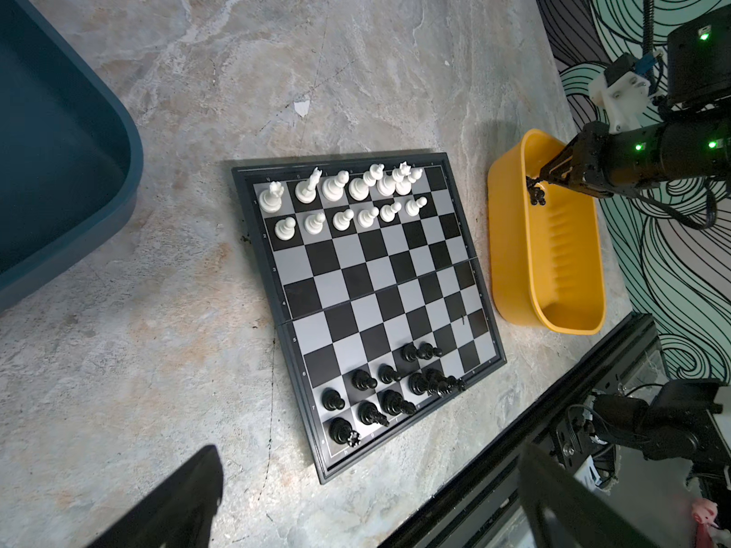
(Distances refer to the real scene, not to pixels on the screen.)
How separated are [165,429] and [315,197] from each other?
0.205 meters

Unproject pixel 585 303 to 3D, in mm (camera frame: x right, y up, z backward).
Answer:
(310, -40, -429)

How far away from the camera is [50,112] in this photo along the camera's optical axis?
0.706 ft

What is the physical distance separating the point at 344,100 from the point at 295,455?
1.100ft

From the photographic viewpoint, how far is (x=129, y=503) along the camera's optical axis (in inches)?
8.01

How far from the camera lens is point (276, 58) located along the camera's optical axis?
31.2 centimetres

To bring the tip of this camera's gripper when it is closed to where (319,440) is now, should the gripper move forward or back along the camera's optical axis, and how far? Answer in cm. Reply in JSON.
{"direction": "forward", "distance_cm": 15.6}

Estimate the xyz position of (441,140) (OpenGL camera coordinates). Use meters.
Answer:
(0.100, 0.163, -0.408)

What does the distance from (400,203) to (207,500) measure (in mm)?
289

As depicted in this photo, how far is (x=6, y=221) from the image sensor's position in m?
0.198

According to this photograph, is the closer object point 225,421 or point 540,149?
point 225,421

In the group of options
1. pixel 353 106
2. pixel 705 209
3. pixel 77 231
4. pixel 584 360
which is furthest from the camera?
pixel 705 209

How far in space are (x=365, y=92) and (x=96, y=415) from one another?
36.9 cm

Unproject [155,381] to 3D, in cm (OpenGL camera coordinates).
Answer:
(-15.1, -7.2, -22.1)

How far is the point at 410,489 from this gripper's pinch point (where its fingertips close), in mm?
261

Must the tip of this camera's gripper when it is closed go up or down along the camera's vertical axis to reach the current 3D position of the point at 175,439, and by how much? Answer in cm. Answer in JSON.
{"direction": "down", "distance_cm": 5.8}

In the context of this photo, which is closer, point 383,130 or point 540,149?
point 383,130

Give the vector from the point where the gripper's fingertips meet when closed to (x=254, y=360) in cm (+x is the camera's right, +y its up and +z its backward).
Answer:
(-9.2, -1.4, -16.2)

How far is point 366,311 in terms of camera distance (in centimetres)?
28.8

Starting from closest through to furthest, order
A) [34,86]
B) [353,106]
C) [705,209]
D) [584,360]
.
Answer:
[34,86], [353,106], [584,360], [705,209]

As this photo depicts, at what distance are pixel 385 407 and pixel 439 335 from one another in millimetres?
92

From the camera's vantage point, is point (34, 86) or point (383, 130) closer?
point (34, 86)

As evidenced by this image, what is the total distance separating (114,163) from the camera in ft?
0.740

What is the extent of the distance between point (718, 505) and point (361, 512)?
0.773 meters

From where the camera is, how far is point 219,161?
10.58 inches

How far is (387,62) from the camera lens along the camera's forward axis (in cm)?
38.5

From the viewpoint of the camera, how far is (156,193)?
24.2 cm
